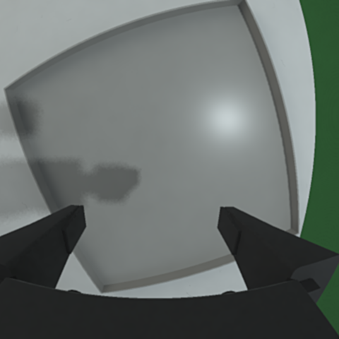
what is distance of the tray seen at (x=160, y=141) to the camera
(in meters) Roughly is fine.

Looks like 0.23 m.

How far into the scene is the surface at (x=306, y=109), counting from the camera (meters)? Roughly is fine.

0.23 m from the camera.

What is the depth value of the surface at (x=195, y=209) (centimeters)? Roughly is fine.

Maybe 25 cm.

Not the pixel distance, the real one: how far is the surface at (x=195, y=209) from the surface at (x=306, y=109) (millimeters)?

Best guess: 200 mm.

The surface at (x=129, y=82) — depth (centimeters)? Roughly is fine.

Roughly 21 cm from the viewpoint.

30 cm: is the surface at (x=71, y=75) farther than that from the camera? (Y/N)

N

